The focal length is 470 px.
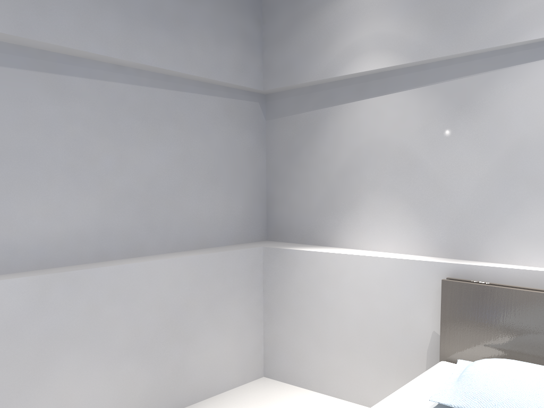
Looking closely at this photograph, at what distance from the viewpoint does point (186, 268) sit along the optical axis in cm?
279

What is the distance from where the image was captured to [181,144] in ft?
9.77

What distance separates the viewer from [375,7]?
2.79 metres

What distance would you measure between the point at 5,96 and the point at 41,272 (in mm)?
856

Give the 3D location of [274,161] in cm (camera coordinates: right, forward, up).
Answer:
(2, 349, 32)

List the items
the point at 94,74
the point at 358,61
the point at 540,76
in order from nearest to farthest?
the point at 540,76 < the point at 94,74 < the point at 358,61

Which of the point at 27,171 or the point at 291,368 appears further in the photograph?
the point at 291,368

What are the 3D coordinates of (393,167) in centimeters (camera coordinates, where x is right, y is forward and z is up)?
(73, 283, 22)

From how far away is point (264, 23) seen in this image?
3359mm

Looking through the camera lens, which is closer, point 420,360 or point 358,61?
point 420,360

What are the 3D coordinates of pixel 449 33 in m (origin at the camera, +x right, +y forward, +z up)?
(0.95, 2.51, 0.91)

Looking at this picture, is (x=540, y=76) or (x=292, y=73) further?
(x=292, y=73)

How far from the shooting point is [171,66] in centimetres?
278

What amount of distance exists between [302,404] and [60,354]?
140 cm

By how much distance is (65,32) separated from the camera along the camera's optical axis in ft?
7.57

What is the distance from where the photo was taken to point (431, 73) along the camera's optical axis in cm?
265

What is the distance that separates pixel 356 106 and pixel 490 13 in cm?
91

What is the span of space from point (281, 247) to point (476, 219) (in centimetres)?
124

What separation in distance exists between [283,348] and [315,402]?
0.42 m

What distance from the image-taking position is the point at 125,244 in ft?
8.87

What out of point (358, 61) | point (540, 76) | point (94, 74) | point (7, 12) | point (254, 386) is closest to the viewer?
point (7, 12)

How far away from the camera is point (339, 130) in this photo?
309 centimetres

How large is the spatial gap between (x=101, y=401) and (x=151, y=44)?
6.41ft
